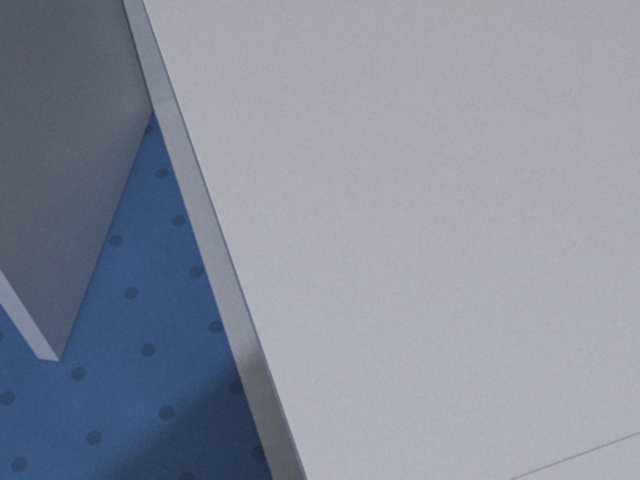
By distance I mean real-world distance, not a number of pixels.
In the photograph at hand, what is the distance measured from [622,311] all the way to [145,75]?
18.26 inches

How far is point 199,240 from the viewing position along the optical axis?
57.3 centimetres

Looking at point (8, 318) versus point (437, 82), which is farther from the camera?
point (8, 318)

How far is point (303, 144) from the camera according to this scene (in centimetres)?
25.0

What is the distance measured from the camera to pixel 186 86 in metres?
0.265

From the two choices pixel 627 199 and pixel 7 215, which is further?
pixel 7 215

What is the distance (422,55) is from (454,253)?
7.3cm

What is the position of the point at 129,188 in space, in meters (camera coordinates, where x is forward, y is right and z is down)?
(0.615, -0.135, -0.037)

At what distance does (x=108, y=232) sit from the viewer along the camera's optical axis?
59.4 cm

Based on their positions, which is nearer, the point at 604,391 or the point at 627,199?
the point at 604,391

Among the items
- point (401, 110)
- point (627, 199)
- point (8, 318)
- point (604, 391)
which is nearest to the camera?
point (604, 391)

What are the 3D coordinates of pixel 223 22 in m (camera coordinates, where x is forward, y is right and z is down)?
(0.280, -0.031, -0.070)

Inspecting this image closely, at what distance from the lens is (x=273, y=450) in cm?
49.2

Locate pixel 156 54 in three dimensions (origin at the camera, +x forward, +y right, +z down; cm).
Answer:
(60.2, -11.4, -12.9)

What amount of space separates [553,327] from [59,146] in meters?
0.359

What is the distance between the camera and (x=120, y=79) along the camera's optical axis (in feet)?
1.898

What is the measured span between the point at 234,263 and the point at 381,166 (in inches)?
2.01

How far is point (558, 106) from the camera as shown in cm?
25.5

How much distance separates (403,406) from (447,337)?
2.2cm

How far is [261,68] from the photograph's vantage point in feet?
0.878

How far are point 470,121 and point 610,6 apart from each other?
6.8 centimetres

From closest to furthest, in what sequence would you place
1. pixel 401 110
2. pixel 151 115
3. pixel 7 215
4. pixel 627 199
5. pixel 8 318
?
pixel 627 199, pixel 401 110, pixel 7 215, pixel 8 318, pixel 151 115

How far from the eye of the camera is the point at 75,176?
0.526m
